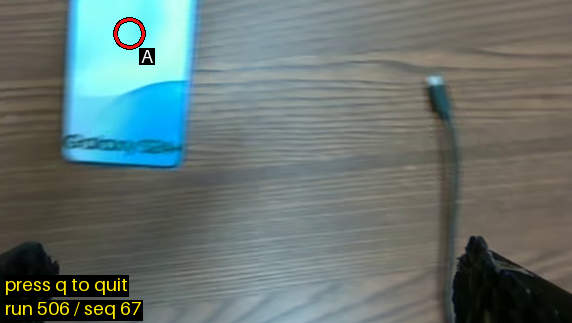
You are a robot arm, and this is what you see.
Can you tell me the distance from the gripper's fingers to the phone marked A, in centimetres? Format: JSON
{"answer_cm": 20.7}

